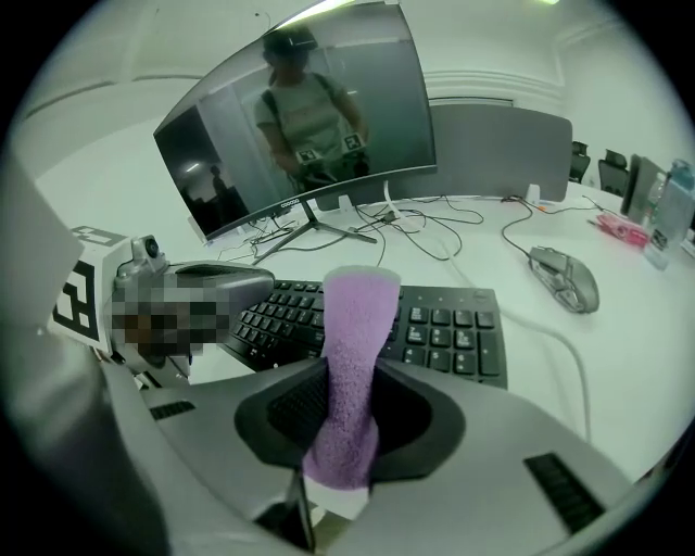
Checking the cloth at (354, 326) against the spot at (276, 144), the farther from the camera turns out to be the spot at (276, 144).
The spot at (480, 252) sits 214 mm from the camera.
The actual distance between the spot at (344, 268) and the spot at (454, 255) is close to 199 mm.
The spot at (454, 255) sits 223 mm from the camera.
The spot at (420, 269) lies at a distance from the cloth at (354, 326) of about 164 mm.
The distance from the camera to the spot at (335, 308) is 104 mm.
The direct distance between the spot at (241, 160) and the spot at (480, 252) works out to 487 mm.
